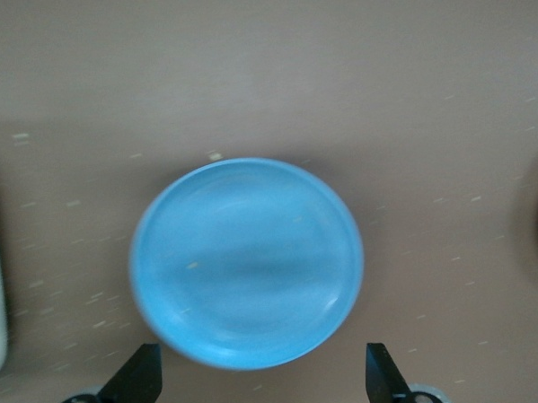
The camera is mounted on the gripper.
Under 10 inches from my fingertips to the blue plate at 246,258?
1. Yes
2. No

1. Yes

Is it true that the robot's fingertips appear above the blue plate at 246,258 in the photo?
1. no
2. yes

1. no

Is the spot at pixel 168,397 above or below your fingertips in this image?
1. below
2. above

1. below

